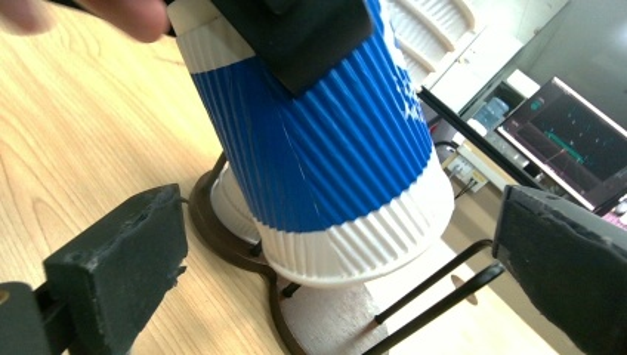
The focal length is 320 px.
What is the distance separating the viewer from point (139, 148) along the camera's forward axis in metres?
0.262

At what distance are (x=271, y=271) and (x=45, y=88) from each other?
225 mm

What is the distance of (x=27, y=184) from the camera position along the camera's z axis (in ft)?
0.604

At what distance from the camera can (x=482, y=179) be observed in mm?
1449

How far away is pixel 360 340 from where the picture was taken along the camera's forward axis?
9.31 inches

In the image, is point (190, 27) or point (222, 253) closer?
point (190, 27)

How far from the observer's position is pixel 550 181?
5.354 feet

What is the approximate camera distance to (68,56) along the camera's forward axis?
29.3cm

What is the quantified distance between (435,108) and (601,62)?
9.527 ft

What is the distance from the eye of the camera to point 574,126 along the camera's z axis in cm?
155.6

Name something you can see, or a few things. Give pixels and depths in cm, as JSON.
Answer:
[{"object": "cup", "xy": [326, 156], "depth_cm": 7.7}, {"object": "lit monitor", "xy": [568, 139], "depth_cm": 157.4}]

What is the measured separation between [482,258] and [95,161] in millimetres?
1637

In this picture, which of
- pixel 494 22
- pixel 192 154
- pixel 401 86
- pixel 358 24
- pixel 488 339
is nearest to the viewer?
pixel 358 24

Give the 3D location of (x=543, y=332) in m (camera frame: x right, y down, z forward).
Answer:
(1.035, 0.695, 1.429)

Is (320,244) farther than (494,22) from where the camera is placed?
No

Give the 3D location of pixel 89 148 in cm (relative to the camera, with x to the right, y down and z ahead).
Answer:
(-16.1, -2.1, 23.1)

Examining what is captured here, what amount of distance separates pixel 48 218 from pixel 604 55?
4033 mm

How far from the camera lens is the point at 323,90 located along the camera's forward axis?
70 millimetres
